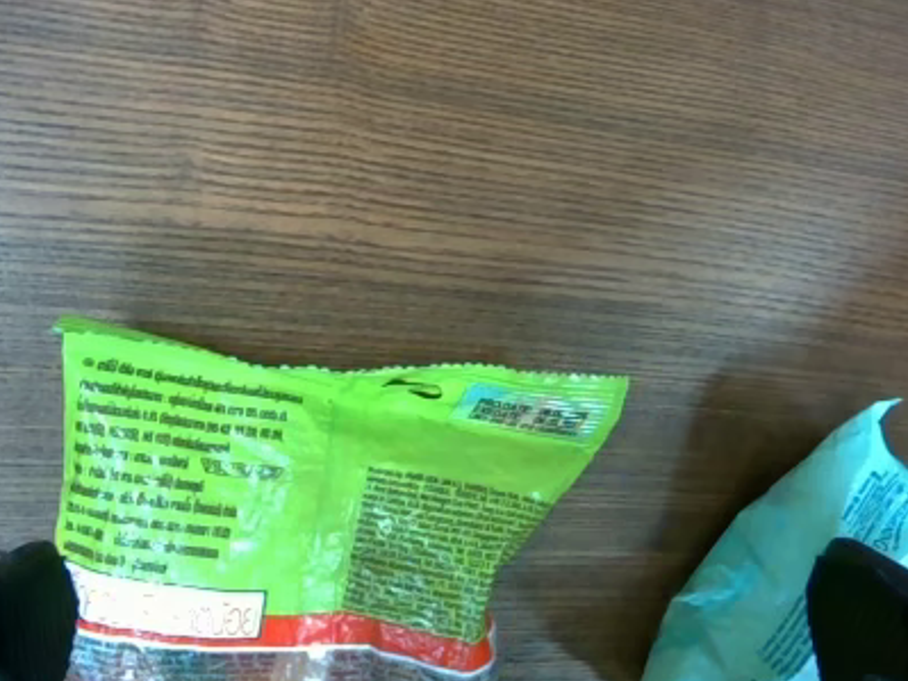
Which way, right or left, should the green snack bag located at <303, 504> be shifted to be centred horizontally in the image? right
In the camera view, which way is the green snack bag located at <303, 504> from the pale teal plastic packet: left or right? left
When the green snack bag located at <303, 504> is moved to the pale teal plastic packet, is the motion up or down in the image? down
